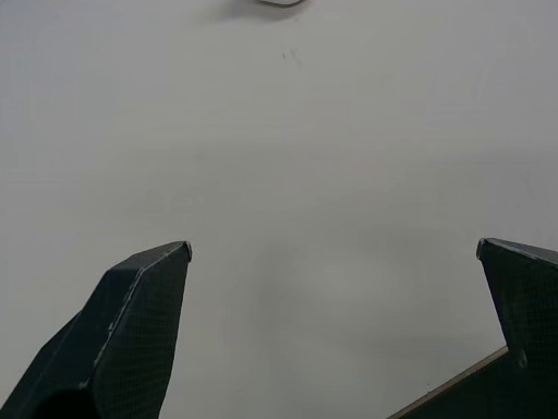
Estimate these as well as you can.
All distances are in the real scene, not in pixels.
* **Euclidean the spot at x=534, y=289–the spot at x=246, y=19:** 20.4 cm
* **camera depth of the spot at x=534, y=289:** 7.7 cm
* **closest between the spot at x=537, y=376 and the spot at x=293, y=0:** The spot at x=537, y=376
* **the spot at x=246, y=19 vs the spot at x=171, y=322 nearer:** The spot at x=171, y=322
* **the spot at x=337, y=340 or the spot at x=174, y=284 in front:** The spot at x=174, y=284
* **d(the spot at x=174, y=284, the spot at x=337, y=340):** 5.5 cm
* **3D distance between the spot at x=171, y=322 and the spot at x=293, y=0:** 19.0 cm
